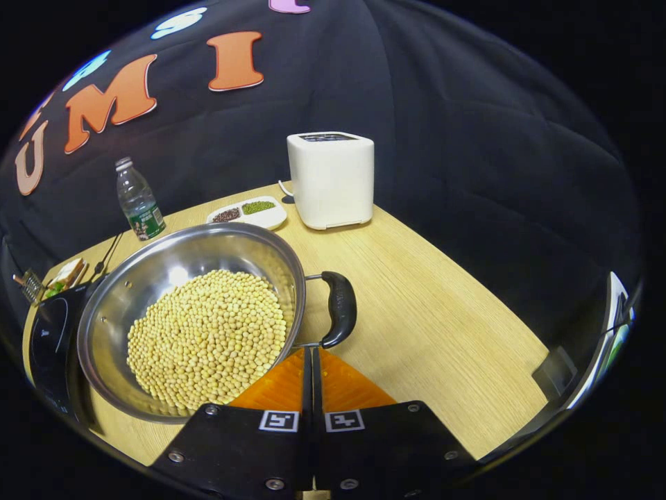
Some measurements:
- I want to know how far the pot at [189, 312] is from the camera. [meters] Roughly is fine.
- 0.21 meters
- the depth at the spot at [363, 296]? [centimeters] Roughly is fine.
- 25 centimeters
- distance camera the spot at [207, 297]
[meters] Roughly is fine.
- 0.22 meters
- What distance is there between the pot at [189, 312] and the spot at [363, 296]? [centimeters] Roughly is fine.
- 20 centimeters
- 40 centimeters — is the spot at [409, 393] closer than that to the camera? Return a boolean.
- true
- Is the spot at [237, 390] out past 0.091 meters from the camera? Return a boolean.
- true
